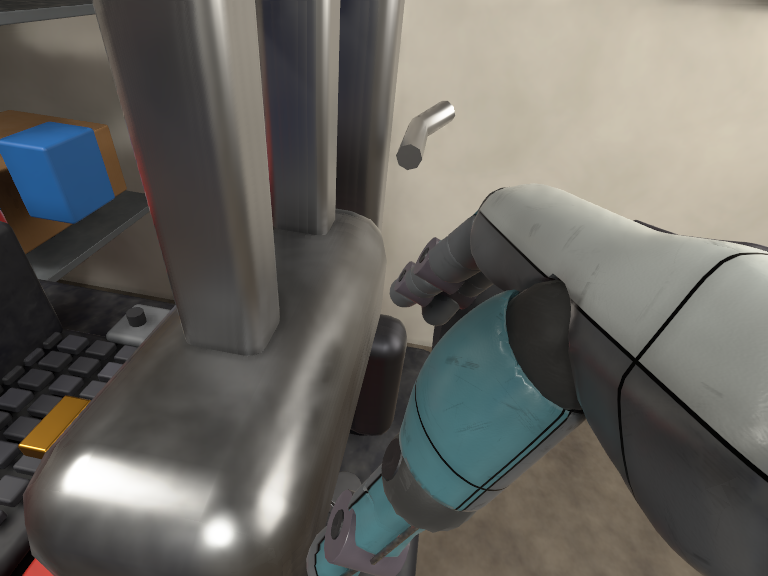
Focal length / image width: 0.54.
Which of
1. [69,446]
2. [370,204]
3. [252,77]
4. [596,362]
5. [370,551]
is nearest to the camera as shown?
[596,362]

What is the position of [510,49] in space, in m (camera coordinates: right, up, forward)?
(0.465, 0.877, 1.551)

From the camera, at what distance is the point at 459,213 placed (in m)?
1.972

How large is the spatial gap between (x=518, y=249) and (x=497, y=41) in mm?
1726

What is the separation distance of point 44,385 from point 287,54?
866 millimetres

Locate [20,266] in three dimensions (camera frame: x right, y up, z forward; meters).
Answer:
(-0.709, 0.042, 0.822)

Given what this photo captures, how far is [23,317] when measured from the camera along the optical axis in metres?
0.848

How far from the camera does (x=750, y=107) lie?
153.8 centimetres

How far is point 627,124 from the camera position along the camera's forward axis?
64.42 inches

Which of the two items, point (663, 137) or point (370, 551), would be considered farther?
point (663, 137)

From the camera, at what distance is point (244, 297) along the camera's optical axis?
0.863ft

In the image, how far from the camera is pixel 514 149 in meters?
1.760

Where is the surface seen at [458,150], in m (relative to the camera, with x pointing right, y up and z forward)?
(0.318, 0.587, 1.800)

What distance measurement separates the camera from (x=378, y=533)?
0.132 meters

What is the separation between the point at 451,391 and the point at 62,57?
2.463 m

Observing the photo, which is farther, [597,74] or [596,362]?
[597,74]

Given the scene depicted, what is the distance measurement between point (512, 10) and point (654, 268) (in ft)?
5.750

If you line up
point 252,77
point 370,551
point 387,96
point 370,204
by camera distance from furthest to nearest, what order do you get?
point 370,204 > point 387,96 > point 252,77 > point 370,551

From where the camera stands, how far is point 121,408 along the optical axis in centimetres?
25.4

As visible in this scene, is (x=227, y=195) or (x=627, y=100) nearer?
(x=227, y=195)

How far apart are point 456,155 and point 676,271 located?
1.848 meters

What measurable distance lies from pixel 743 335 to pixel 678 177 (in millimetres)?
2070

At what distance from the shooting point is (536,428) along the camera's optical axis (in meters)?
0.094
